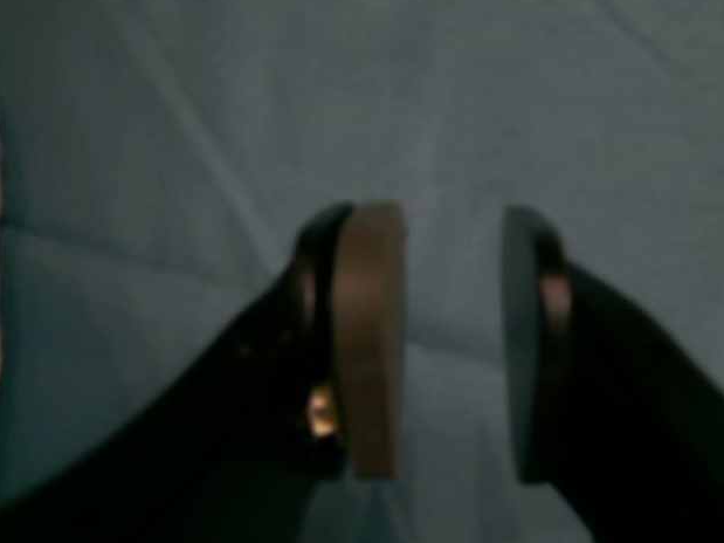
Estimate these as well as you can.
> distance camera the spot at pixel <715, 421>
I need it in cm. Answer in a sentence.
The camera is separated from the spot at pixel <715, 421> by 6.3 cm.
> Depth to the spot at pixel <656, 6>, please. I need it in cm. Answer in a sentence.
Seen from the camera, the spot at pixel <656, 6> lies at a depth of 16.3 cm.
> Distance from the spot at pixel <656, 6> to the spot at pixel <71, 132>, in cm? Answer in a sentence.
The spot at pixel <656, 6> lies at a distance from the spot at pixel <71, 132> of about 19.1 cm.
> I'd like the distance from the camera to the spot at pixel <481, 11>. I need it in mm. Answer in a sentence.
The distance between the lens and the spot at pixel <481, 11> is 182 mm.
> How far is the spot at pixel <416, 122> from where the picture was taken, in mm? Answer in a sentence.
The depth of the spot at pixel <416, 122> is 188 mm.
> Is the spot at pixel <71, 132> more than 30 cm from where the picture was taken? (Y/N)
N
